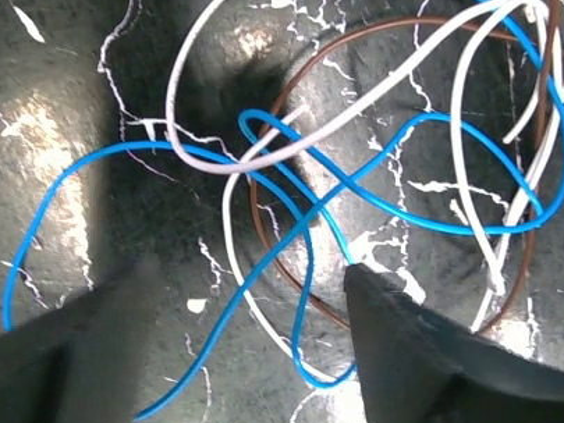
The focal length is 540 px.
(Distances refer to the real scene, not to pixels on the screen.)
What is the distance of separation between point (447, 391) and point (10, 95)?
130 millimetres

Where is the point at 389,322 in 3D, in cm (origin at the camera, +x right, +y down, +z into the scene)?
(2.0, 2.1, 10.5)

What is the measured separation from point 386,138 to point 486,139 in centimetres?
3.2

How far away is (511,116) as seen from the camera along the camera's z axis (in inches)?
6.80

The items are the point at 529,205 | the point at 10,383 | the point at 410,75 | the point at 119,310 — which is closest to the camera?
the point at 10,383

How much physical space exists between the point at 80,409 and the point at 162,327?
95 millimetres

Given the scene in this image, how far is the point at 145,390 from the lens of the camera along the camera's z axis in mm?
182

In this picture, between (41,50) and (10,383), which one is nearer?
(10,383)

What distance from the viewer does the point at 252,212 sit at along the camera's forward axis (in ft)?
0.545

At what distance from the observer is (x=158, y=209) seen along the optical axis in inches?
6.36

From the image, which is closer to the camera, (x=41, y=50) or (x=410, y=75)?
(x=41, y=50)

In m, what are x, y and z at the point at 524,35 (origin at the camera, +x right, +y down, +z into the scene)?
(0.066, -0.048, 0.150)

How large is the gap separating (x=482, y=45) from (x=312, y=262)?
0.273 feet

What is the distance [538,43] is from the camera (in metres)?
0.164

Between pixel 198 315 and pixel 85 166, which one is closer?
pixel 85 166

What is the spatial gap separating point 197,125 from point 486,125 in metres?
0.090

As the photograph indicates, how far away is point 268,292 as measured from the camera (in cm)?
17.8

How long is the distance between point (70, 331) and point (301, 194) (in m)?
0.093

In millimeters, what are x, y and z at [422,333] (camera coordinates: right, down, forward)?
(24, 21, 94)

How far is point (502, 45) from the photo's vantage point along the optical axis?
164 millimetres

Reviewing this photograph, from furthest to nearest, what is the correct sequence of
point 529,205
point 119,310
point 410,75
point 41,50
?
point 529,205 → point 410,75 → point 41,50 → point 119,310

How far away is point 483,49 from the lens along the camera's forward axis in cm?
16.4

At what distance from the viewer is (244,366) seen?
18.6 centimetres
